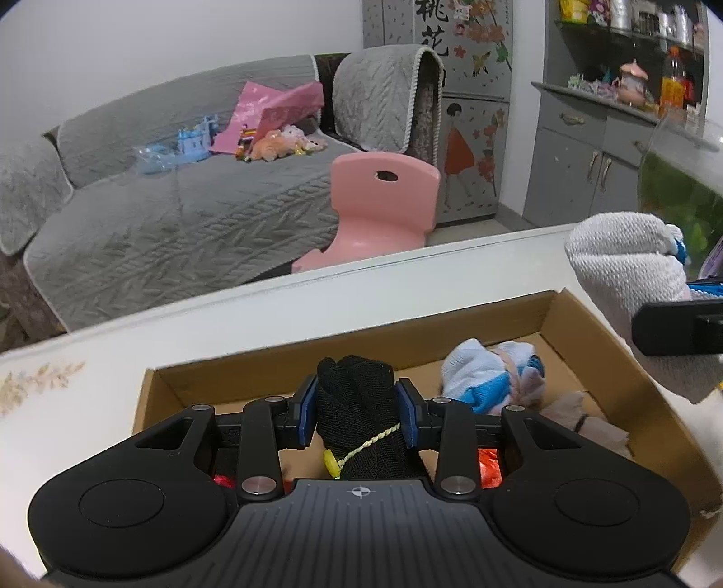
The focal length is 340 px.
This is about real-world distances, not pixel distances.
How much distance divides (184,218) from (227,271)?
20.7 centimetres

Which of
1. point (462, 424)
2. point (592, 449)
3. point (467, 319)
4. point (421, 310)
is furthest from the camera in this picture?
point (421, 310)

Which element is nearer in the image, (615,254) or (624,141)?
(615,254)

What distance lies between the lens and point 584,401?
0.701 feet

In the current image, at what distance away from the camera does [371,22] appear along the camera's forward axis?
1.09 m

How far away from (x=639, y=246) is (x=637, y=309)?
0.02 meters

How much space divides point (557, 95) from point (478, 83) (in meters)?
0.32

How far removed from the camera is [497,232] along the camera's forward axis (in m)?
1.41

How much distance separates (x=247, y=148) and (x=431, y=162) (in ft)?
1.99

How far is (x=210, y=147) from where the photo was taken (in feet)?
3.45

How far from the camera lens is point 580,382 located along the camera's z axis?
8.95 inches

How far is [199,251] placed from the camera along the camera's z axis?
86.2 centimetres

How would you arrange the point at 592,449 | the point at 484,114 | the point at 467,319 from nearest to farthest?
the point at 592,449 < the point at 467,319 < the point at 484,114

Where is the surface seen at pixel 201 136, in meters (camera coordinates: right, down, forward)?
(-0.589, -0.629, 1.031)

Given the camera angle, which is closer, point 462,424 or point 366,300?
point 462,424

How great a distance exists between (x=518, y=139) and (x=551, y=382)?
1.35 m

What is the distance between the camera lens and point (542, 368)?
0.20 metres

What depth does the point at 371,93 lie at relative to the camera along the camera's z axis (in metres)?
0.86

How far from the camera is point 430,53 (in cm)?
72.6

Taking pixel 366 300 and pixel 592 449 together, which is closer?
pixel 592 449

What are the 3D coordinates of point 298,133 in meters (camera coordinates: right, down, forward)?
(-0.208, -0.571, 0.998)

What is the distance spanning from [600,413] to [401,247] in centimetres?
64.0

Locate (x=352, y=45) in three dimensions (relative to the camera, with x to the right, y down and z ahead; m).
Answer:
(-0.041, -1.208, 1.223)
